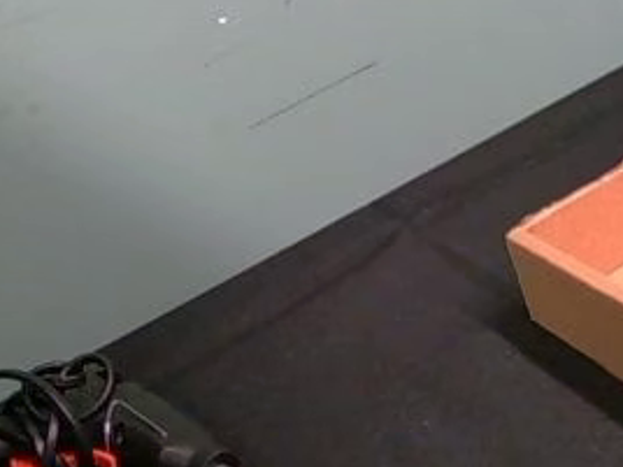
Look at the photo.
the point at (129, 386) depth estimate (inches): 14.2
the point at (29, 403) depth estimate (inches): 13.2
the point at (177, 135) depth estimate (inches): 27.6
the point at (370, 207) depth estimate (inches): 18.1
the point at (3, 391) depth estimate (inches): 28.0
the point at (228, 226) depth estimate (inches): 29.5
